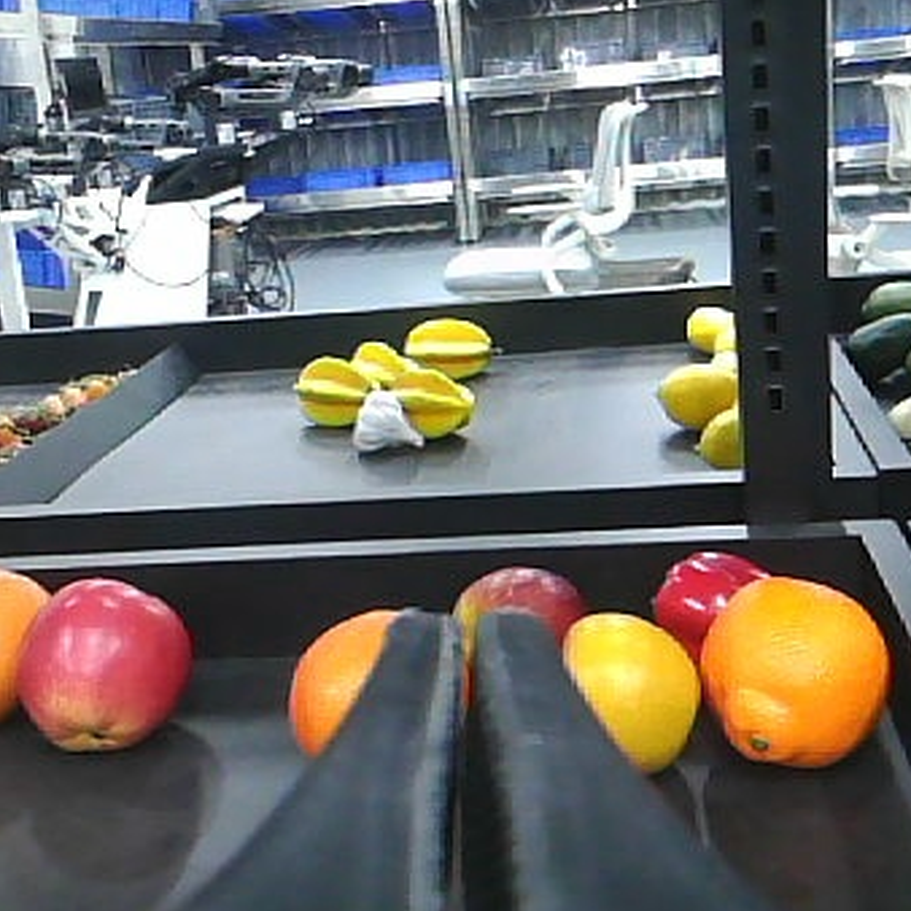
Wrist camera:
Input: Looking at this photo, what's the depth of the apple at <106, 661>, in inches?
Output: 28.8 in
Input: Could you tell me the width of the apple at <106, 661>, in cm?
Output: 9.1 cm
